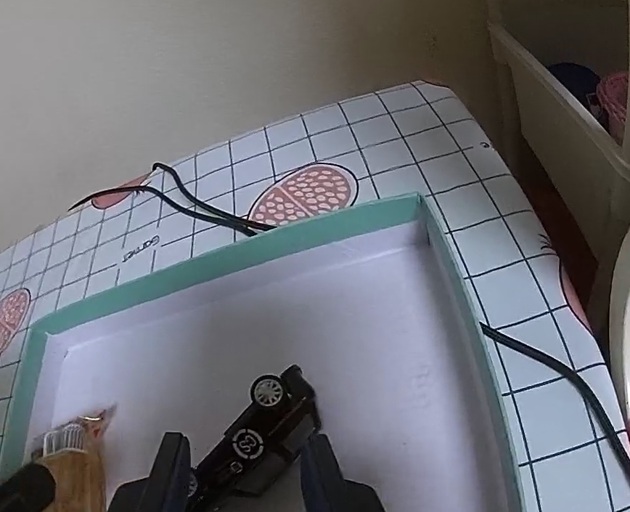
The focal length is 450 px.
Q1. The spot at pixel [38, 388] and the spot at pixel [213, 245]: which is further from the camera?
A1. the spot at pixel [213, 245]

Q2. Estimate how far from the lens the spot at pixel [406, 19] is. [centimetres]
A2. roughly 34.5cm

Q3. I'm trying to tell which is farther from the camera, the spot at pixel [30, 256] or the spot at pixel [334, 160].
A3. the spot at pixel [30, 256]

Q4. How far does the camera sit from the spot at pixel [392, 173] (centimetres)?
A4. roughly 26.0cm

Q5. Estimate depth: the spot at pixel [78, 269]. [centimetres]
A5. roughly 30.2cm

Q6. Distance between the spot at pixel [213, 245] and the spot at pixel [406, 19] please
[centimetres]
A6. roughly 26.0cm

